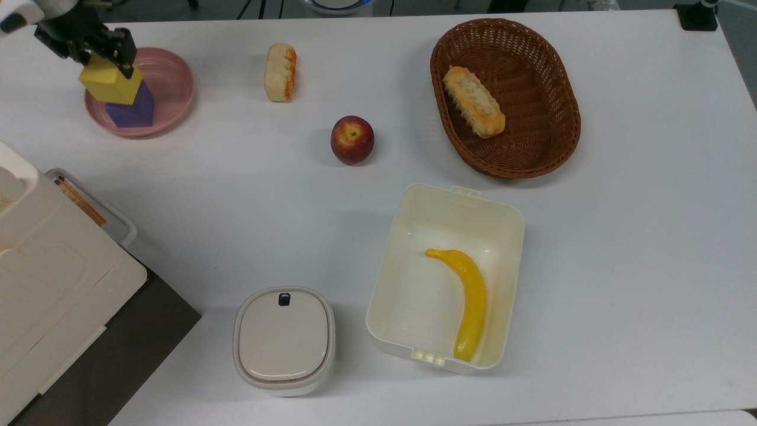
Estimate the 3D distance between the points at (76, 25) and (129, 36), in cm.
7.8
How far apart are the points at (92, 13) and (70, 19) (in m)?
0.040
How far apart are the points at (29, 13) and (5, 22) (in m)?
0.030
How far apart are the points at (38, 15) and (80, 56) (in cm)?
15.7
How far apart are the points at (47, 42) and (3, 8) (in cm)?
14.2
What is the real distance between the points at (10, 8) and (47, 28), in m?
0.066
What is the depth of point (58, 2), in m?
0.678
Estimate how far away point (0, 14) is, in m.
0.659
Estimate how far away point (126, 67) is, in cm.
85.0
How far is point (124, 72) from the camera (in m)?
0.855
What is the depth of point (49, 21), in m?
0.706
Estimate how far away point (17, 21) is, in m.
0.674
